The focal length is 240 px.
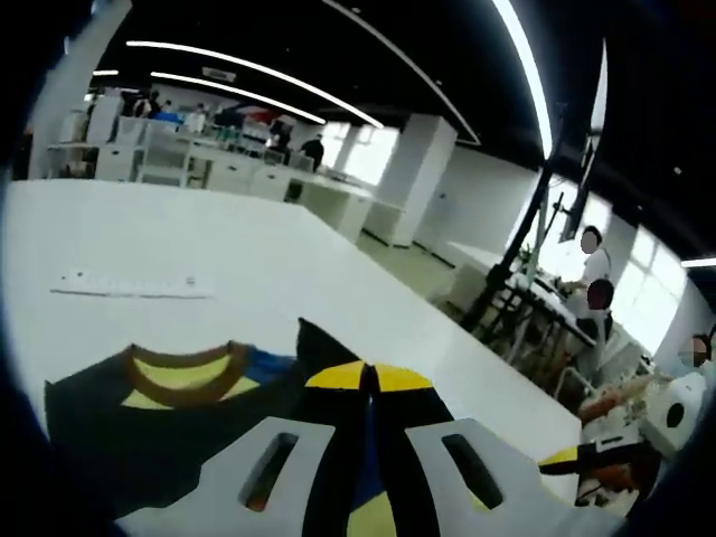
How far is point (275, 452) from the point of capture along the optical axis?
0.154 ft

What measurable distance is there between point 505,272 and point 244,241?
26.64 inches

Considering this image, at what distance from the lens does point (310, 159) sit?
3.77m

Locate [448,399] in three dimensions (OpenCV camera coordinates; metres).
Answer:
(0.109, 0.187, 0.272)

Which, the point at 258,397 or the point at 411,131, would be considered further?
the point at 411,131

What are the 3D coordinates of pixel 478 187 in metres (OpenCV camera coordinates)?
(2.344, -1.614, 4.500)

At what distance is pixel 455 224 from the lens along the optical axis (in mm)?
4810

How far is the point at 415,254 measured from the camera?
464.5 centimetres

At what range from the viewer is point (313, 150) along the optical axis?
13.571 feet

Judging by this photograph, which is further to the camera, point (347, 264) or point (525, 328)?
point (525, 328)

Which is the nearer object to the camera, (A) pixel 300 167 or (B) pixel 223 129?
(A) pixel 300 167

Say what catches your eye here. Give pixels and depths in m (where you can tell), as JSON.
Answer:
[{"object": "garment", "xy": [145, 421]}, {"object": "white counter", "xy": [168, 241], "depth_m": 0.326}]

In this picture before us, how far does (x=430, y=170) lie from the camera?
14.147 ft

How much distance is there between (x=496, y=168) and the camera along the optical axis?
13.777 feet

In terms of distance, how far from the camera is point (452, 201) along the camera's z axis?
4.86m

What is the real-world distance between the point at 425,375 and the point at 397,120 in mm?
5713

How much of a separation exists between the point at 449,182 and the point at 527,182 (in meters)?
1.79

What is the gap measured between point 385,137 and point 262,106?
11.275 ft
